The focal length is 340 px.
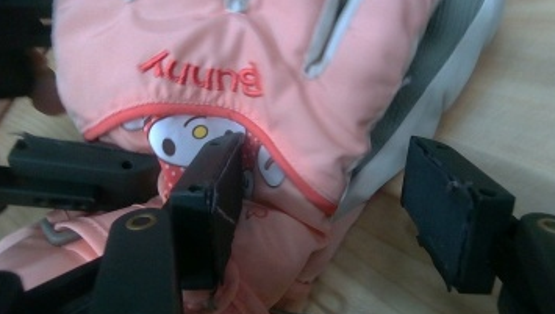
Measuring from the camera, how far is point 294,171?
90 millimetres

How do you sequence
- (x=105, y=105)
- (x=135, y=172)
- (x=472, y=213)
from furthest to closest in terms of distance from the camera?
(x=105, y=105) → (x=135, y=172) → (x=472, y=213)

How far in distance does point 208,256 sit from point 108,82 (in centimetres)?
7.5

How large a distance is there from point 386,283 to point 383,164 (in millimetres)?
42

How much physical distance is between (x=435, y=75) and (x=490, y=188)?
1.96 inches

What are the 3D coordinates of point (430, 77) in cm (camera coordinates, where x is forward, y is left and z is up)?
(10.5, -4.9, 2.5)

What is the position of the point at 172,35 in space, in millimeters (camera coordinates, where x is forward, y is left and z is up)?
(110, 34, 40)

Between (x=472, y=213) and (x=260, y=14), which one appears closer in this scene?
(x=472, y=213)

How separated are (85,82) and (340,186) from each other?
0.302 ft

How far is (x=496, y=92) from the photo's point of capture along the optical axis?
116 millimetres

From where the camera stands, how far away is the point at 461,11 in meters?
0.106

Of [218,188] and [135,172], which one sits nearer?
[218,188]

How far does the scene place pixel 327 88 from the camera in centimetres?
9.3

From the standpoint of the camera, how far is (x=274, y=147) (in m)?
0.091

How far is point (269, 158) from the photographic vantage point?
0.306 feet

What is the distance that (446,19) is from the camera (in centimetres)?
10.8

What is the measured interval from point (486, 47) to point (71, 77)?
0.149 m

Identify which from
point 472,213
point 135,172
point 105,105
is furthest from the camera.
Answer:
point 105,105

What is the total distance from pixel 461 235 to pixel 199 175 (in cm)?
5.6

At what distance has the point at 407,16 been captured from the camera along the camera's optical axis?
9.7 centimetres

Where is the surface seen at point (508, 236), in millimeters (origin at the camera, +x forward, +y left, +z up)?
(66, -46, -16)

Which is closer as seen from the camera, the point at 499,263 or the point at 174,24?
the point at 499,263

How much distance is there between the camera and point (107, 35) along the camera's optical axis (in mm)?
111
